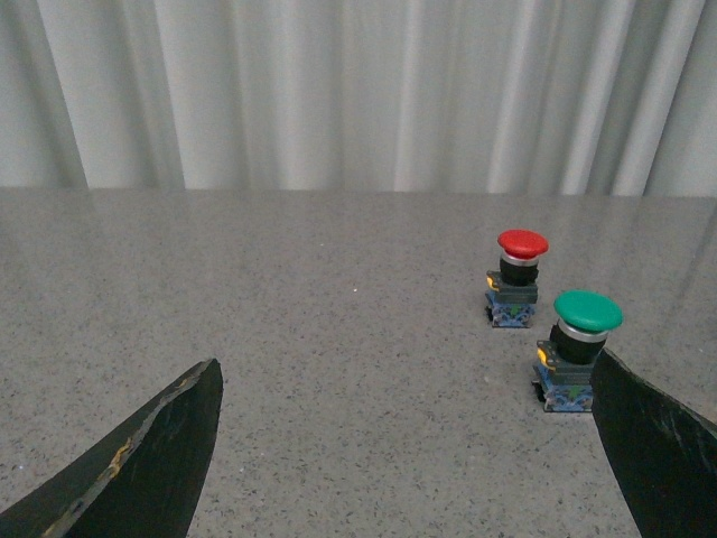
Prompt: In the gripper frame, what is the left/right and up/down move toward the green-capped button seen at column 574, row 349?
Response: 123 mm right, then 105 mm down

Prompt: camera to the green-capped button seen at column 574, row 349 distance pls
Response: 272 mm

